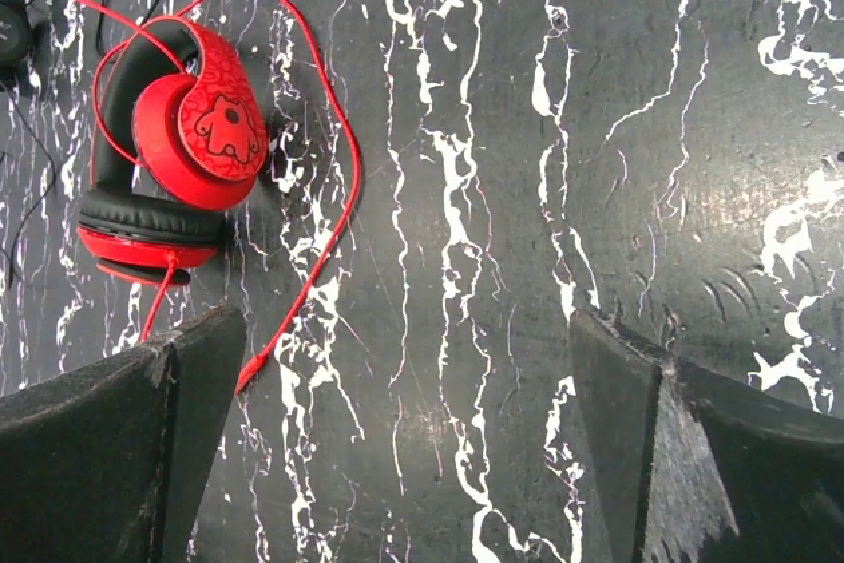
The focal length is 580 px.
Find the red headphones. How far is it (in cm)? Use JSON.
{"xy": [182, 119], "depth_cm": 33.3}
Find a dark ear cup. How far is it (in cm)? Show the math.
Position in the image: (126, 215)
Edge pixels: (147, 240), (155, 198)
Apparent span = √((155 − 147)² + (240 − 198)²) = 43 px
Actual span ≈ 2.6 cm
Depth = focal length × actual span ÷ apparent span = 580 × 2.6 ÷ 43 = 35.1 cm
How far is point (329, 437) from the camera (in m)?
0.35
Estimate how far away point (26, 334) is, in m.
0.60
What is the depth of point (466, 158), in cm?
30.5
